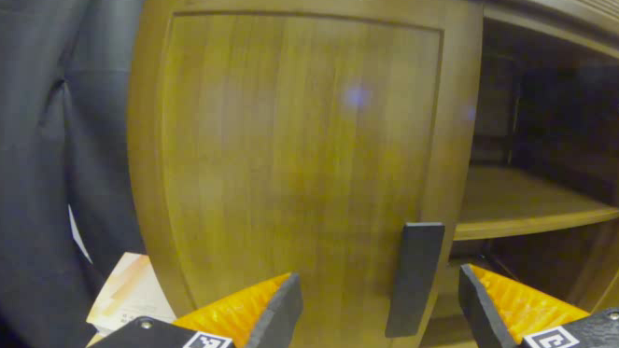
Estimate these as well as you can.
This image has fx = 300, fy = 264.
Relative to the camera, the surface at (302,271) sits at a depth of 276 millimeters.
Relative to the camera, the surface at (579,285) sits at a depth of 315 millimeters.
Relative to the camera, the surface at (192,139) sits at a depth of 236 millimeters.
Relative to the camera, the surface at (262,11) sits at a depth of 200 millimeters.
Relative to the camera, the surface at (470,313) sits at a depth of 117 millimeters.
